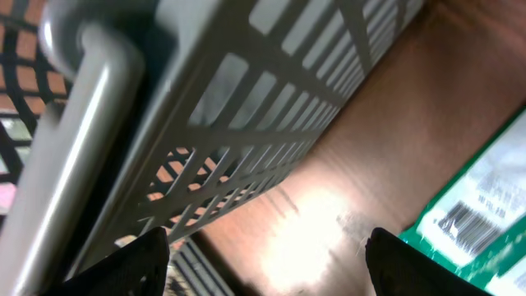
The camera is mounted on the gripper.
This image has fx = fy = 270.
* **the green packet near (466, 233) left-right relation to gripper:** Right
* **forward distance from the gripper tips along the approach axis to the green packet near (466, 233):** 11 centimetres
